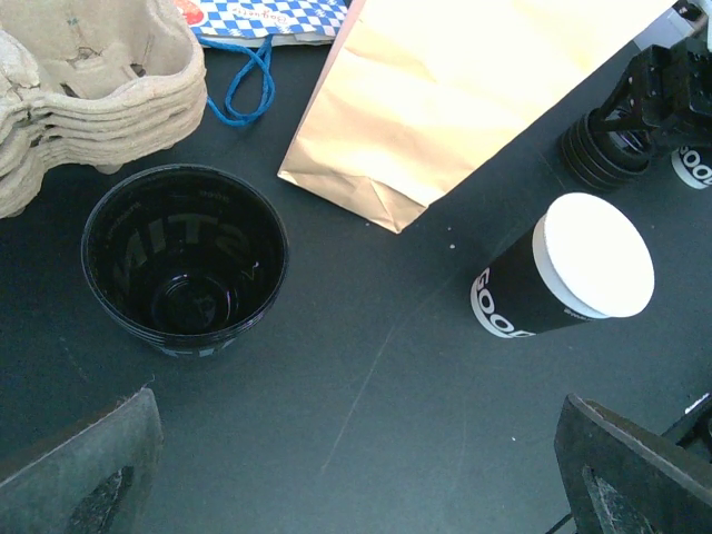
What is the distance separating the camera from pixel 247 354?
0.29 metres

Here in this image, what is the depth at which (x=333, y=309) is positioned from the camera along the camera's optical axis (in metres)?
0.32

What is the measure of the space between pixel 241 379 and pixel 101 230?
13.2 cm

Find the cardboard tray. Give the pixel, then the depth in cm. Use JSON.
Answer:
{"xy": [89, 89], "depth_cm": 27.7}

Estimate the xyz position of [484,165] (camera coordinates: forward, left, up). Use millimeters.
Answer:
(441, -128, 105)

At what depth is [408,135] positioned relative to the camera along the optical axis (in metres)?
0.27

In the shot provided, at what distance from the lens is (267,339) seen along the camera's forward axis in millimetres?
300

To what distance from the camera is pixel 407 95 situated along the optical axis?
9.80 inches

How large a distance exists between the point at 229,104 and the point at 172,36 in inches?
3.74

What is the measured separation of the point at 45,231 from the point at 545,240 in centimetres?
32.0

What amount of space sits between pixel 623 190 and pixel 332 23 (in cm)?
37.4

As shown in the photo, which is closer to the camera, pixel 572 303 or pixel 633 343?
pixel 572 303

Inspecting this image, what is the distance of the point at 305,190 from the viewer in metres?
0.36

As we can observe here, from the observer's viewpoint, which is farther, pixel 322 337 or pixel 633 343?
pixel 633 343

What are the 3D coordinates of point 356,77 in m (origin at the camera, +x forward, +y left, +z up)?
(0.245, 0.001, 0.108)

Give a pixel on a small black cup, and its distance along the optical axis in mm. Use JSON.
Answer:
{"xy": [184, 261], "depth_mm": 276}

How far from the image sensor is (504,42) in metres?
0.21

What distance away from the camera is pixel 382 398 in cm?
31.0

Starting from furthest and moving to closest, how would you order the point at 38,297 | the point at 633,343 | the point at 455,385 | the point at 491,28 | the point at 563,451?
the point at 633,343, the point at 455,385, the point at 38,297, the point at 491,28, the point at 563,451
